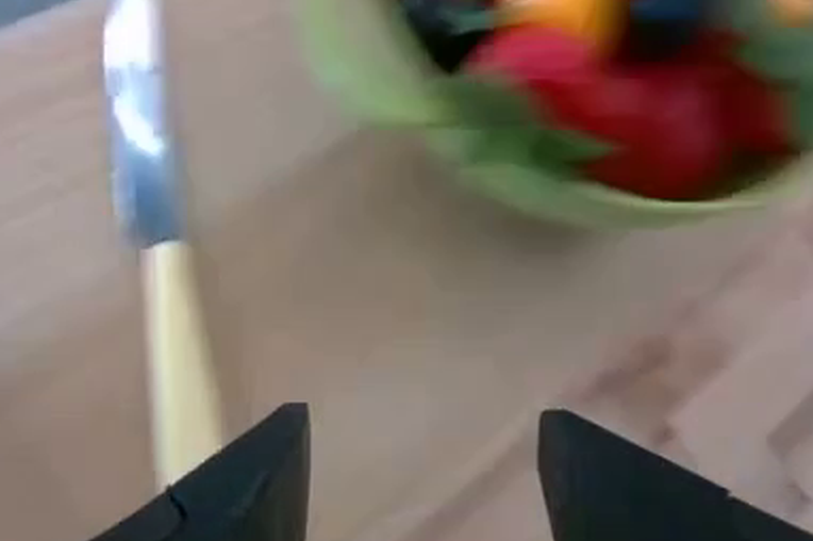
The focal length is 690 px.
Input: The lime-green bowl at (369, 64) won't move. To reach it, does the knife at (184, 397) go up or down in the image?
Output: up
Input: quick one: does the lime-green bowl at (369, 64) move right or left to get to the knife at (184, 397)?
Output: left
